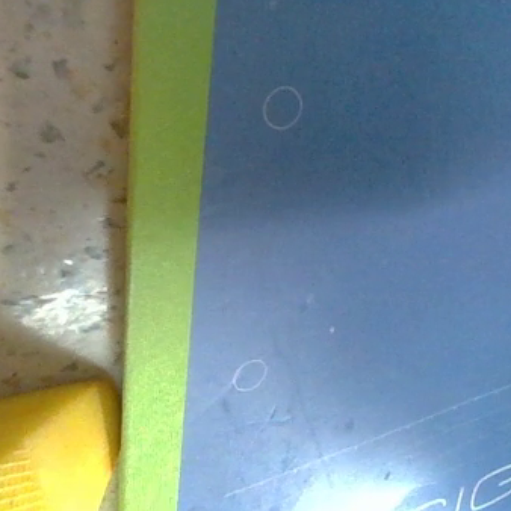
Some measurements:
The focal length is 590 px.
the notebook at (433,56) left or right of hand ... right
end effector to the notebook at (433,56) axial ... 32 mm
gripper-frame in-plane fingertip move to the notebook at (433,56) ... right 13 mm / up 49 mm
